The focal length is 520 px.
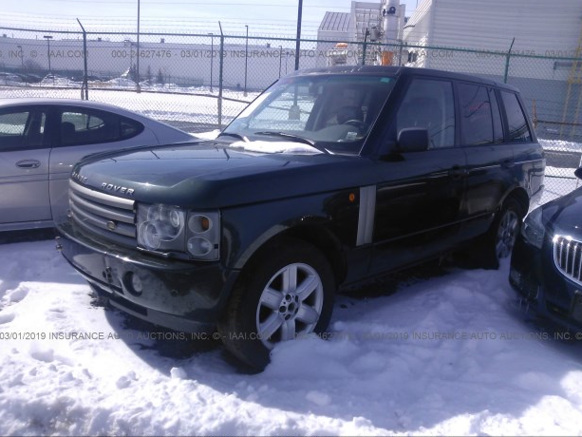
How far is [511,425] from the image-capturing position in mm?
2721

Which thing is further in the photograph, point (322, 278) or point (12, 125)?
point (12, 125)

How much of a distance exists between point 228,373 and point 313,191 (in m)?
1.23

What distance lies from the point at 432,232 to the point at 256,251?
179 cm

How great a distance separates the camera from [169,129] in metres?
6.09

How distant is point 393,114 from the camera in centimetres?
379

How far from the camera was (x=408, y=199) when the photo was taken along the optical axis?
3856 mm

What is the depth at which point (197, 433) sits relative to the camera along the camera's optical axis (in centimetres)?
255

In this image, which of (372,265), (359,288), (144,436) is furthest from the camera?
(359,288)

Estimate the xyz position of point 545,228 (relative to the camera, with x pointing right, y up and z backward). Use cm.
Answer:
(192, -8, -391)

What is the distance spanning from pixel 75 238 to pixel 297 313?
150 centimetres

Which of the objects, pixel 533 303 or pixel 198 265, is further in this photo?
pixel 533 303

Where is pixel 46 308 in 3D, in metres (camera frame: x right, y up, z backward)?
(-1.80, -0.66, -3.79)

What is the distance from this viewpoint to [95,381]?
292 cm

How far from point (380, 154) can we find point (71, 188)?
86.8 inches

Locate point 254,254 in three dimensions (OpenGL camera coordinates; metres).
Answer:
(-0.21, -0.21, -2.99)

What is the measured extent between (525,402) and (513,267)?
1.46 metres

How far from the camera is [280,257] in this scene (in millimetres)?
3042

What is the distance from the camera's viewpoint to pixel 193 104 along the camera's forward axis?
2016 cm

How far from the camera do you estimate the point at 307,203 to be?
3.15 meters

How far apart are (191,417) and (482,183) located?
334 cm

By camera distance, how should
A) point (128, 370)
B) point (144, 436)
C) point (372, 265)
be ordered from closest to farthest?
point (144, 436), point (128, 370), point (372, 265)

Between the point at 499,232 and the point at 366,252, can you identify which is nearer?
the point at 366,252
